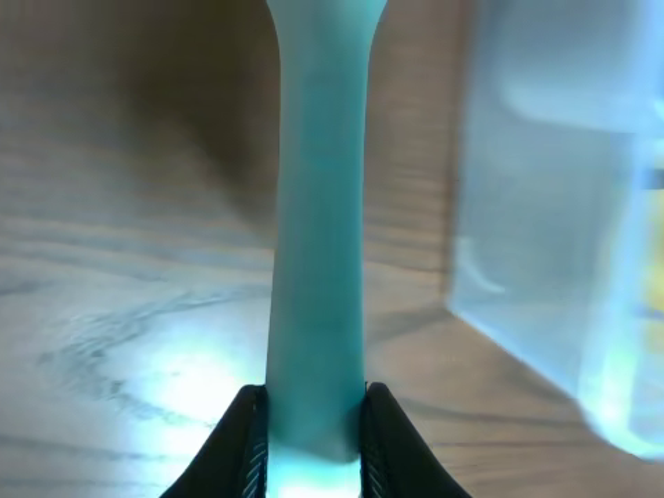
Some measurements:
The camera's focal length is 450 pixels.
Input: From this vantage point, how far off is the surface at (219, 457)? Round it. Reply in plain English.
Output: I'd say 6 cm.
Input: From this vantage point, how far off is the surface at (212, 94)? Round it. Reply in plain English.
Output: I'd say 17 cm.
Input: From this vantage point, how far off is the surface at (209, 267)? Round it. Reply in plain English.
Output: I'd say 18 cm.
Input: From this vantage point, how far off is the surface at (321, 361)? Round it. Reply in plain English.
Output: I'd say 9 cm.
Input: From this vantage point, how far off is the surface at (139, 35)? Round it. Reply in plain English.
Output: I'd say 16 cm.
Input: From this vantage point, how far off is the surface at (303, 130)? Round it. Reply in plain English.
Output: I'd say 9 cm.
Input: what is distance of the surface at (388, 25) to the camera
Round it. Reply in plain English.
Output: It's 19 cm away.
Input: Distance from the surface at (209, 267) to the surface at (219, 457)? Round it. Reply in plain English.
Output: 12 cm or so.
